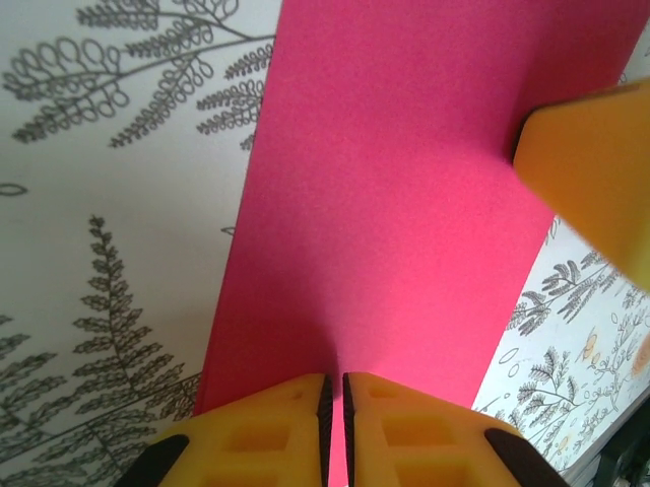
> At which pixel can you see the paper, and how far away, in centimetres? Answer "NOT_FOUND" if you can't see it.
x=386, y=203, 8.5 centimeters
